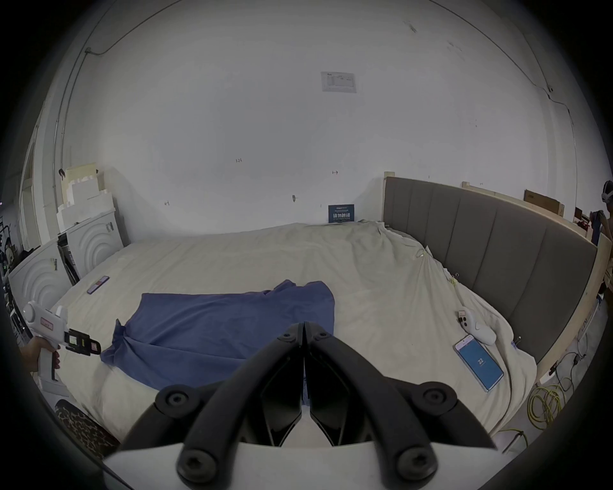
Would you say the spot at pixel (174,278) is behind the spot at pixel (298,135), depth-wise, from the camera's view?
No.
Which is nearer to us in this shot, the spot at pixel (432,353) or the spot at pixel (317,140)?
The spot at pixel (432,353) is closest.
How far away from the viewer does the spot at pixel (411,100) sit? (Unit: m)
The depth is 0.892m.
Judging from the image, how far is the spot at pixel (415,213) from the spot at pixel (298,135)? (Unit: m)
Somewhere around 0.819m.
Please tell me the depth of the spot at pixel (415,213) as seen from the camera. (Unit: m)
Estimated at 0.727m.
